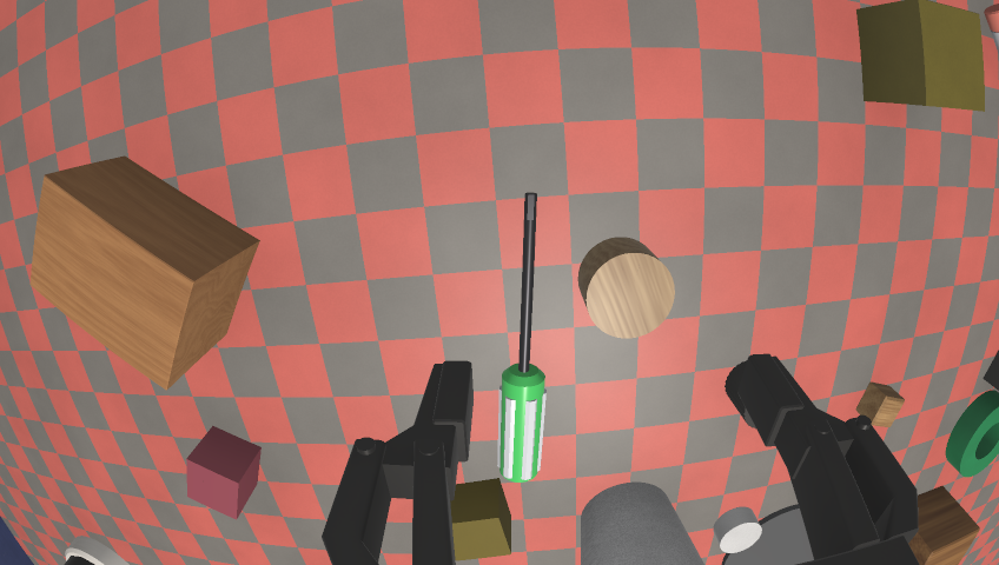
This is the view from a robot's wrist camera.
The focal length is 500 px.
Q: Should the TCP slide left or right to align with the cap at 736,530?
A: right
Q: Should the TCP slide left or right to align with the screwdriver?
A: left
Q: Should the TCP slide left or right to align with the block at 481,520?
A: left
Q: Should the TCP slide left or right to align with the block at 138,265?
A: left
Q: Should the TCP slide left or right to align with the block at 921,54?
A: right
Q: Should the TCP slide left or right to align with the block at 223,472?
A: left
